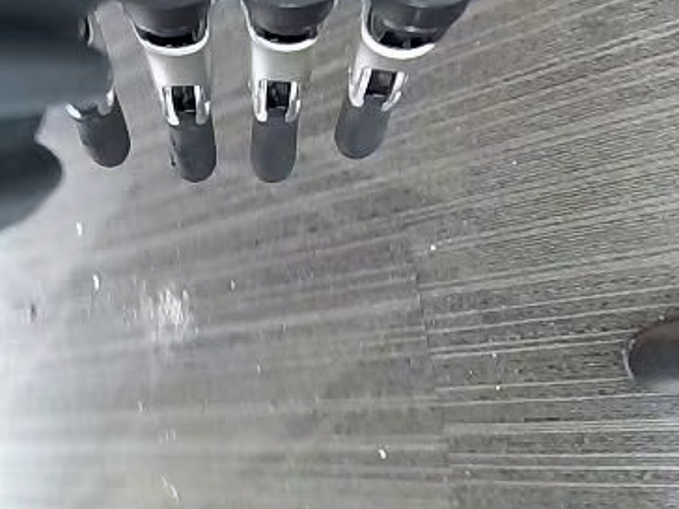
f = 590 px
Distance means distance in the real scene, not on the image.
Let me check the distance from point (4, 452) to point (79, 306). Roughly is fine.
13 inches
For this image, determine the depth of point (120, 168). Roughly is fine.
32 inches
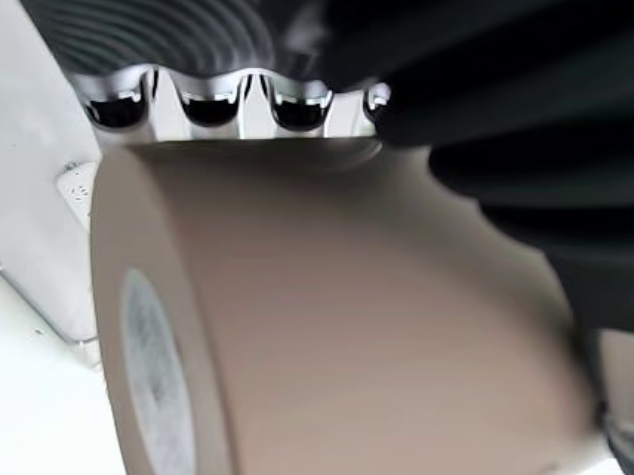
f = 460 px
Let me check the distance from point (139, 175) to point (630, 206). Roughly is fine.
3 inches
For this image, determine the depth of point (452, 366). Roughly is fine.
3 inches
